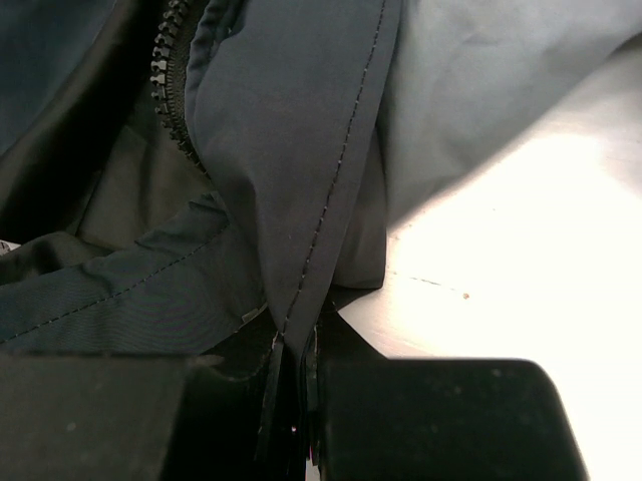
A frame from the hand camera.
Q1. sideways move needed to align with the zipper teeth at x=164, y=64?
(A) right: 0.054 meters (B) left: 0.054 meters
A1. B

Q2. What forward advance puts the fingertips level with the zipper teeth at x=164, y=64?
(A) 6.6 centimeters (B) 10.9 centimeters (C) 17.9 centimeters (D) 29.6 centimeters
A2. A

